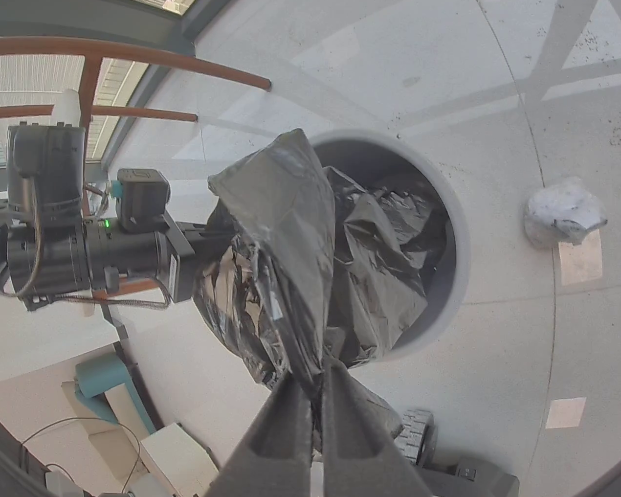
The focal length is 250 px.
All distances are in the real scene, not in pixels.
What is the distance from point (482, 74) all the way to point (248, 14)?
62.5 centimetres

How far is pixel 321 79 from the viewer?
45.1cm

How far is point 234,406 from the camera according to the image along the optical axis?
38.35 inches

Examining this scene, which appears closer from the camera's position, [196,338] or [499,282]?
[499,282]

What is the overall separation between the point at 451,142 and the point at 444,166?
0.04 meters

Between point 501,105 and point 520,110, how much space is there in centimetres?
2.9

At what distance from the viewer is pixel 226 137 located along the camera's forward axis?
0.65 metres

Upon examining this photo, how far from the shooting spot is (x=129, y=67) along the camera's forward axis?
0.75m

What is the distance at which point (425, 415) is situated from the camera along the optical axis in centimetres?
43.7

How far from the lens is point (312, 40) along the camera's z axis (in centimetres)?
43.9

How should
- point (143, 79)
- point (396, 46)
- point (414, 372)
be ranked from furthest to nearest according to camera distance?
point (143, 79) > point (414, 372) > point (396, 46)

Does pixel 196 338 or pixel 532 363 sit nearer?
pixel 532 363

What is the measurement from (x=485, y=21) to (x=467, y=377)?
624mm

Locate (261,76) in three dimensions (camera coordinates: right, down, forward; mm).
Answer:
(-124, -421, 537)

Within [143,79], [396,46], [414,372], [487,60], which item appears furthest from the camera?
[143,79]

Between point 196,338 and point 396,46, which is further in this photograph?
point 196,338

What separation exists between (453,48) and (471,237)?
0.31 meters

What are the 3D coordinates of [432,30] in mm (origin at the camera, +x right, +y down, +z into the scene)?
(205, -362, 308)

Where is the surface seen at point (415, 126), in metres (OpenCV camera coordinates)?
(0.175, -0.200, 0.372)

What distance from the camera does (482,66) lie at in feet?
0.93

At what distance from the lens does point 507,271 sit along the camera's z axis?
1.103 ft

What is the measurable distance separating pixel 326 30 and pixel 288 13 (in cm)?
13.7

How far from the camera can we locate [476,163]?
332mm
